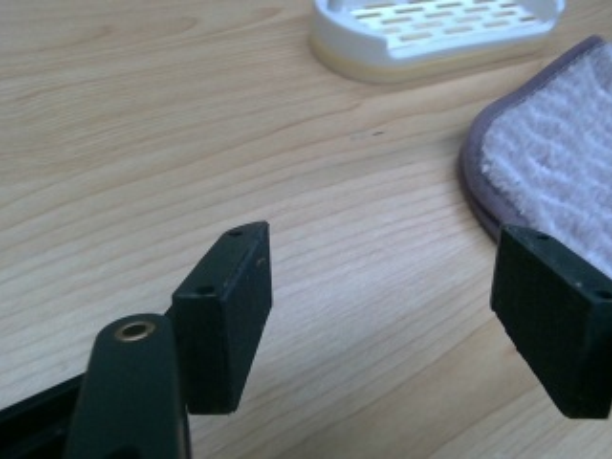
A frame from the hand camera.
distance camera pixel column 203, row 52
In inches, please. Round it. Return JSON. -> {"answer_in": 9}
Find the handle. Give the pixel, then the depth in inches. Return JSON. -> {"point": null, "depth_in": null}
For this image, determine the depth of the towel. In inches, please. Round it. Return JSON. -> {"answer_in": 7}
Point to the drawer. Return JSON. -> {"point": null}
